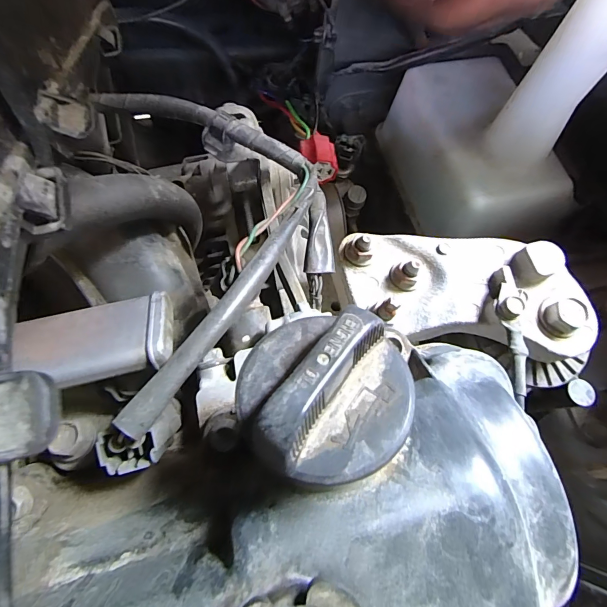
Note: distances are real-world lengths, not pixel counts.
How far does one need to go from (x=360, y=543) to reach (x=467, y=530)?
1.16 inches

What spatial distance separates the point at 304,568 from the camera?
96mm

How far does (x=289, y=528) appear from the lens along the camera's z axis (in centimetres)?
10.1

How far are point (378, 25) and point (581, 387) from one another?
347 millimetres

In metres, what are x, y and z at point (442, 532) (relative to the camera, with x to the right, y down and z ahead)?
(0.037, 0.061, 0.100)

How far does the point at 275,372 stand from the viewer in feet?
0.34

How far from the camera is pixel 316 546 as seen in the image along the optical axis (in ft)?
0.32

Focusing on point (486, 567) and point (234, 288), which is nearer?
point (486, 567)

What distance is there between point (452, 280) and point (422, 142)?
0.17m

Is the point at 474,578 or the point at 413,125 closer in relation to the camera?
the point at 474,578

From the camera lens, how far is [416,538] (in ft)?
0.33

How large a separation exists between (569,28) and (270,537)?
0.985 ft

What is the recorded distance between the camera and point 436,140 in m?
0.31

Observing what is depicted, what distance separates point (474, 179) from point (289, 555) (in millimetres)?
285

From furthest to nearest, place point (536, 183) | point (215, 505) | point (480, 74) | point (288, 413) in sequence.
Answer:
point (480, 74)
point (536, 183)
point (215, 505)
point (288, 413)

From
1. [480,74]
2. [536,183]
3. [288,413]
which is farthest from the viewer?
[480,74]

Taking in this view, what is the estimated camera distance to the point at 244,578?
0.313 ft

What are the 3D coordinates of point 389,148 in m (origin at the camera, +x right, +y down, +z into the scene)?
(0.085, -0.155, 0.373)

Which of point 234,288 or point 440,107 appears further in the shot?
point 440,107

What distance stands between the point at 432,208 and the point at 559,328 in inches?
6.11

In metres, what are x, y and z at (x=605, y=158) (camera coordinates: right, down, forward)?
(0.267, -0.128, 0.331)

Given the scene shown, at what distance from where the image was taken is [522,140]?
27.6 cm

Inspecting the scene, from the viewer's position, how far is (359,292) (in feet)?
0.71
